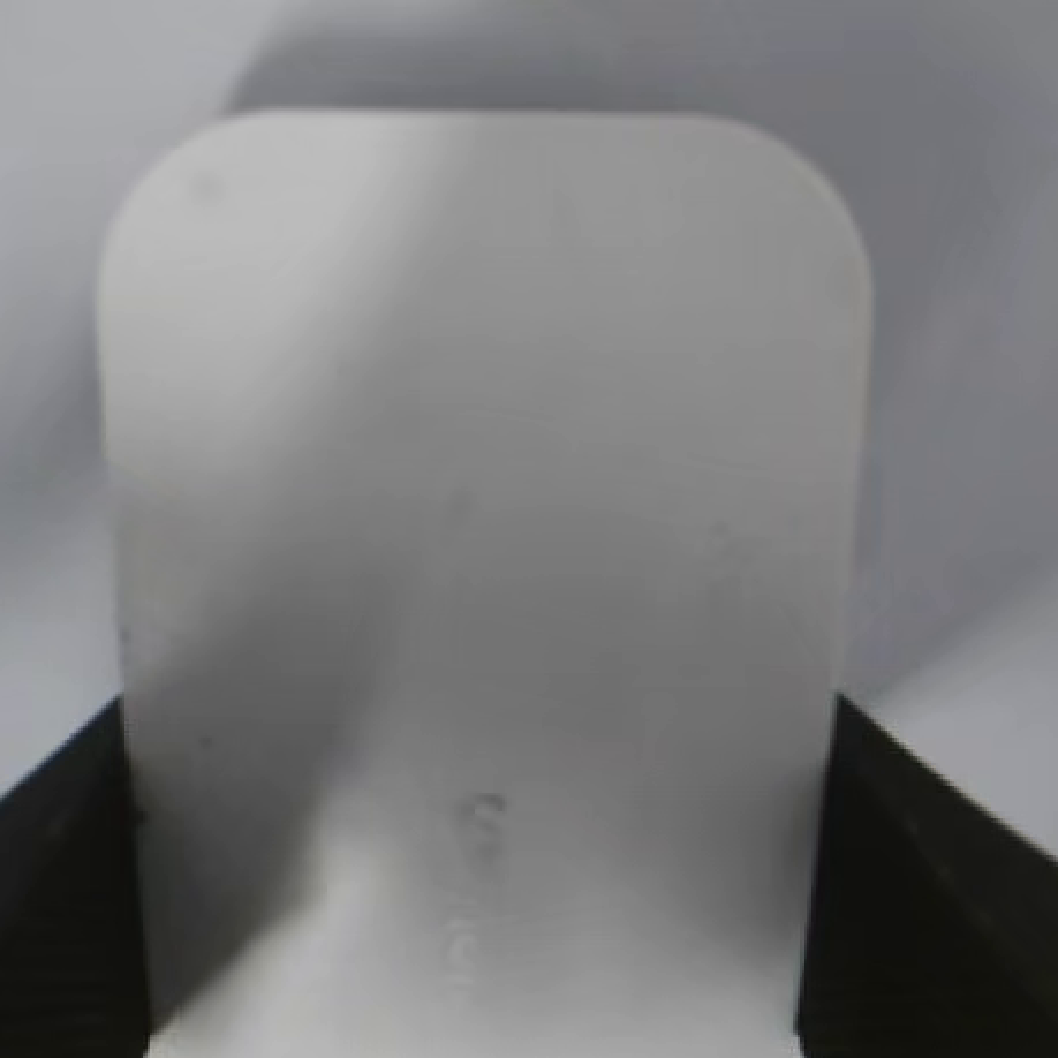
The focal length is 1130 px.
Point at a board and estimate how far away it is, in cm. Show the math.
Pixel: (482, 402)
Opposite edges: (121, 609), (842, 609)
Span in pixels = 842 - 121 = 721 px
Physical span: about 6.1 cm
Depth = focal length * physical span / span in pixels = 1130 * 6.1 / 721 = 9.6 cm
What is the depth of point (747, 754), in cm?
10.0
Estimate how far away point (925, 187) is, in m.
0.126
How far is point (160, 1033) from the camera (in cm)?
10.7
